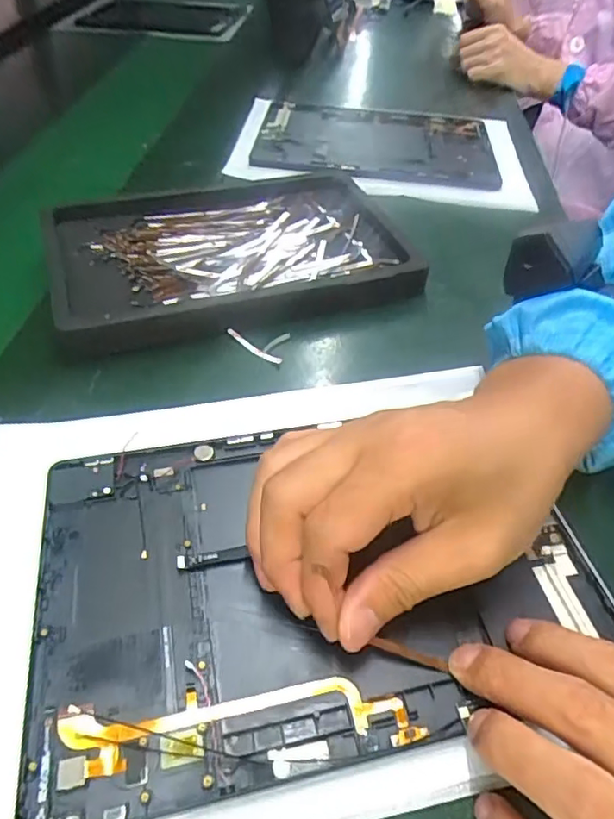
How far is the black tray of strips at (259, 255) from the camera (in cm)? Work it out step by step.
Edges: (50, 311), (425, 262)
Actual size ≈ 26.9 cm
Size in pixels = sqrt((425 - 50)^2 + (311 - 262)^2) = 378 px
Focal length ≈ 560 px
Depth = focal length * actual size / size in pixels = 560 * 26.9 / 378 = 39.9 cm
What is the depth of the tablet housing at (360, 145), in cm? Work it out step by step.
Edges: (258, 134), (495, 158)
Actual size ≈ 23.9 cm
Size in pixels = sqrt((495 - 258)^2 + (158 - 134)^2) = 238 px
Depth = focal length * actual size / size in pixels = 560 * 23.9 / 238 = 56.2 cm
